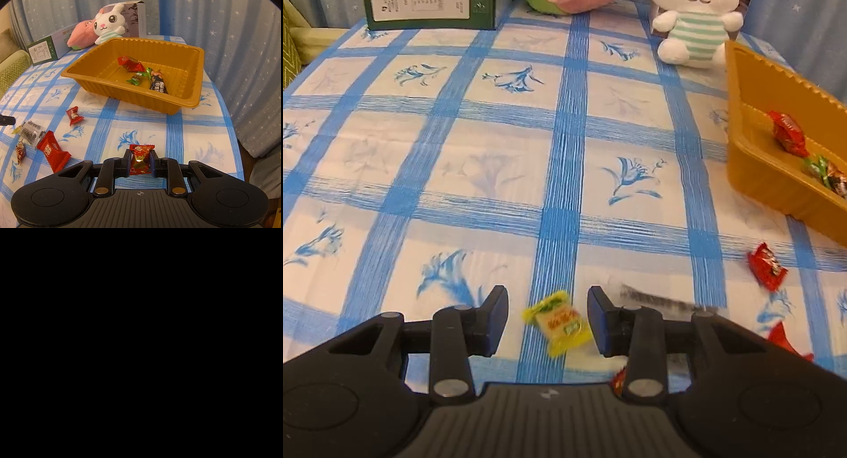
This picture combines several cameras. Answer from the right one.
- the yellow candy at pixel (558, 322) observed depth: 18.4 centimeters
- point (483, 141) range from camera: 27.2 centimeters
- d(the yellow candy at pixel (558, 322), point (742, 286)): 15.0 centimeters
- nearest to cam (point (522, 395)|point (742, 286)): Point (522, 395)
